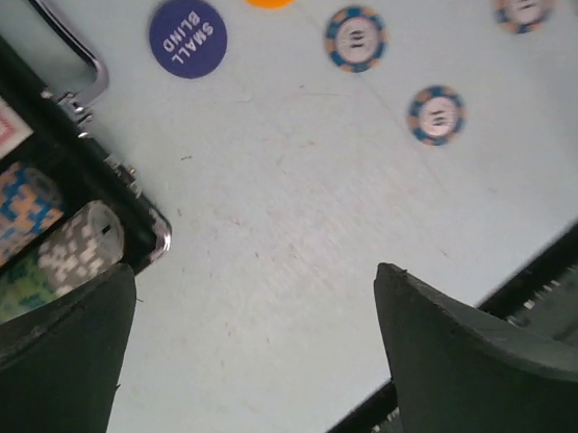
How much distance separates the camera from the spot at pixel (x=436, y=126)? Its depth is about 32.3 cm.
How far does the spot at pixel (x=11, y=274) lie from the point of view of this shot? Maybe 25.0 cm.
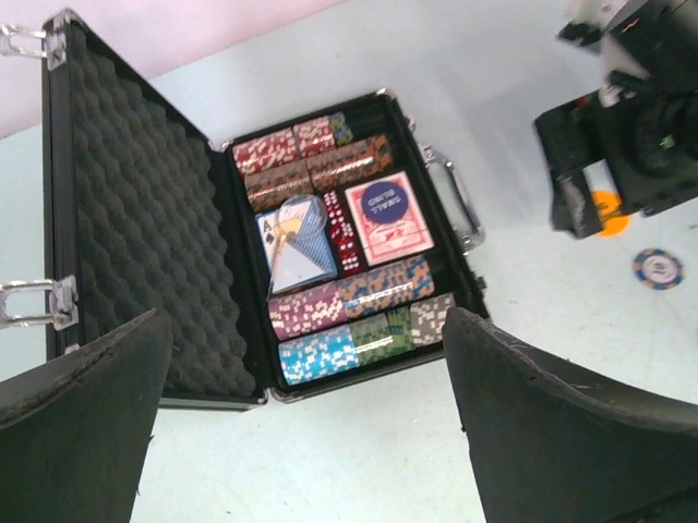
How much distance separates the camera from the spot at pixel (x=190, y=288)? Its depth is about 37.8 cm.
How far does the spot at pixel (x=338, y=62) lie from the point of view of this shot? Maybe 59.7 cm.
